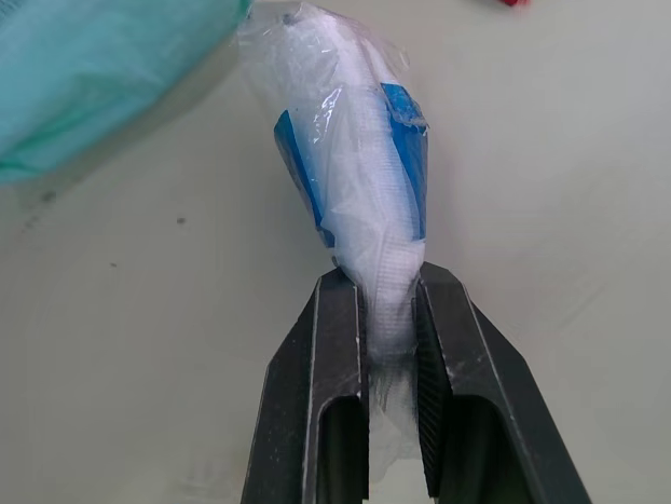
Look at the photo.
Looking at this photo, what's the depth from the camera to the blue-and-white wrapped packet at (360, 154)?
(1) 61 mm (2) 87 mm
2
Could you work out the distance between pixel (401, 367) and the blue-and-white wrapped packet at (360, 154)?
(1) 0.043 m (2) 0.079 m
1
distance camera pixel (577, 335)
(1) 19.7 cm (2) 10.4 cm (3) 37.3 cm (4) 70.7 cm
2
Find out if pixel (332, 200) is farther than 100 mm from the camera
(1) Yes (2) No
2
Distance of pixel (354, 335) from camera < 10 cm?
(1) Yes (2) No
1
